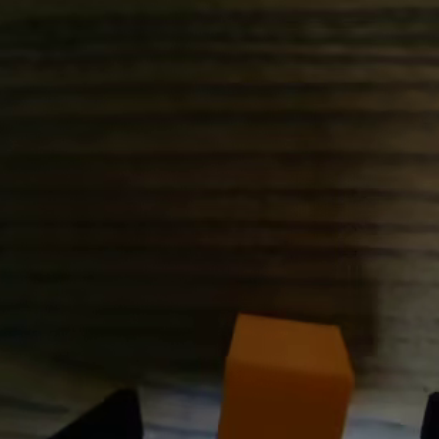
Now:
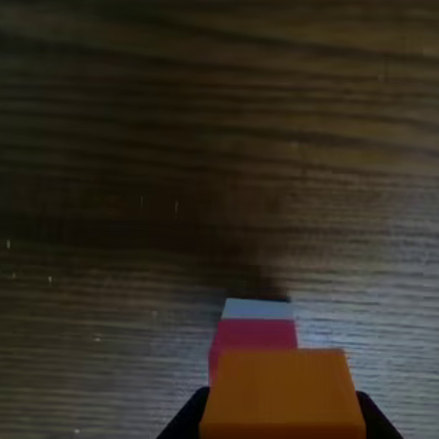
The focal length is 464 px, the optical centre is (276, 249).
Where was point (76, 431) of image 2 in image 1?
out of view
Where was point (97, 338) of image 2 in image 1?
out of view
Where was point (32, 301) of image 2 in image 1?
out of view
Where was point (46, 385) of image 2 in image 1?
out of view
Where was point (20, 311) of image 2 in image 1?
out of view
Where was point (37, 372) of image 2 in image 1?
out of view
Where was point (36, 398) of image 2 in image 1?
out of view
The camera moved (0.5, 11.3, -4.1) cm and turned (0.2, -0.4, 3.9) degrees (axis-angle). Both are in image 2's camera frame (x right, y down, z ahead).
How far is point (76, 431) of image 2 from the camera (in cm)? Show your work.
Same point in image 1: out of view, so can't triangulate
Estimated depth ~ 19.1 cm
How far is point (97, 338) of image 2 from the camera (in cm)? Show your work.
Same point in image 1: out of view, so can't triangulate
Estimated depth ~ 18.4 cm
